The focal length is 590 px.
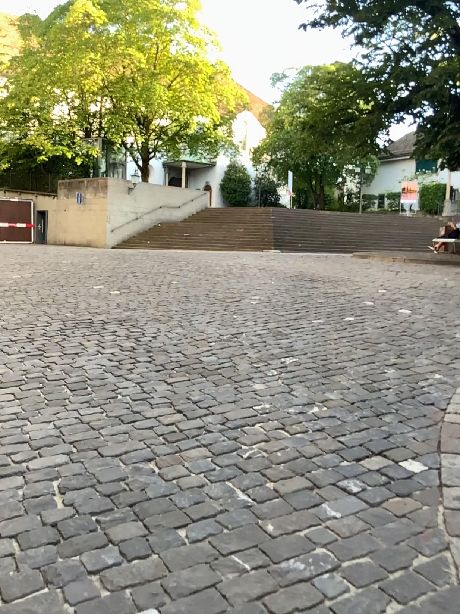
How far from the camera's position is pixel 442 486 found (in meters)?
2.87

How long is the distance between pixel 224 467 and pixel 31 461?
97 centimetres

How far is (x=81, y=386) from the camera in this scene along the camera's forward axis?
420cm

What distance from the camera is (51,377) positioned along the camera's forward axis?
14.3 ft

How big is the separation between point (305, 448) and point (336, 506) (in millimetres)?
628

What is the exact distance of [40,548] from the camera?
2316 millimetres

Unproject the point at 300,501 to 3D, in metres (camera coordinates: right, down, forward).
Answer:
(0.32, 0.88, 2.73)

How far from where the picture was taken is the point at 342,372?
4669mm

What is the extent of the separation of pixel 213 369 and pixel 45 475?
77.5 inches

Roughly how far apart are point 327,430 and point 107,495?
140 centimetres

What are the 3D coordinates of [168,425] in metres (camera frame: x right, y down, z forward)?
(-0.36, 0.70, 3.56)

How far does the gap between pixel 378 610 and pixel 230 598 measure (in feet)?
1.64

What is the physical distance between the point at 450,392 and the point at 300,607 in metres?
2.59

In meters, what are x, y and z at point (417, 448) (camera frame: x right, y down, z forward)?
(1.04, 0.78, 3.31)

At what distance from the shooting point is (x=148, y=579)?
2.15 m

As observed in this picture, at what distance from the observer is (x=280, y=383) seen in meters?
4.38

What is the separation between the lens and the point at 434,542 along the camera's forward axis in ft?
7.93

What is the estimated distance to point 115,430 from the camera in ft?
11.3
